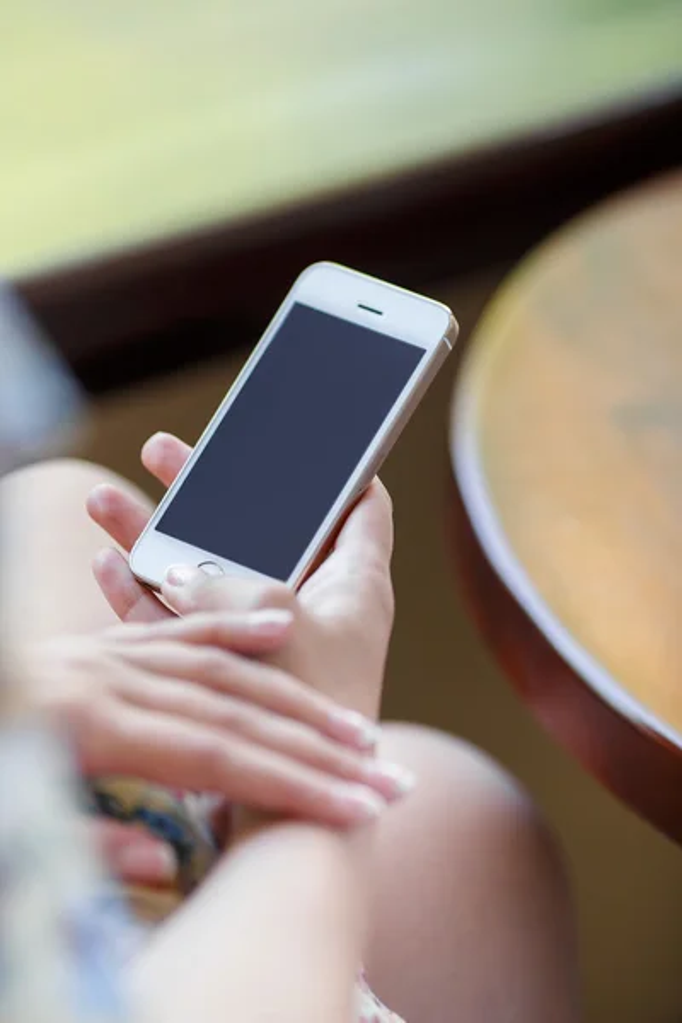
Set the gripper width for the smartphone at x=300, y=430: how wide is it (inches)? That'd be about 2.2 inches.
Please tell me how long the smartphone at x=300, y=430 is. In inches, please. Roughly 5.1 inches.
